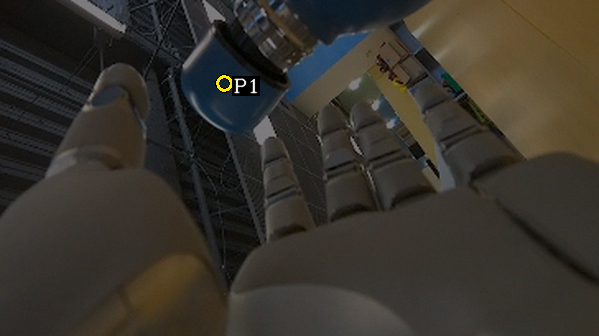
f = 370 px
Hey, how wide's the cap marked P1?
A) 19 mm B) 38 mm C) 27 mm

B

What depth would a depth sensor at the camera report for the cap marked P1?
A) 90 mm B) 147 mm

B

